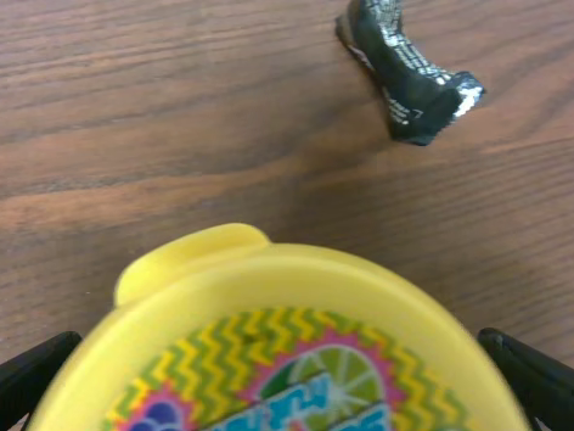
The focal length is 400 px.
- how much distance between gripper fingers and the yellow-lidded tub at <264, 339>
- Around 0.030 metres
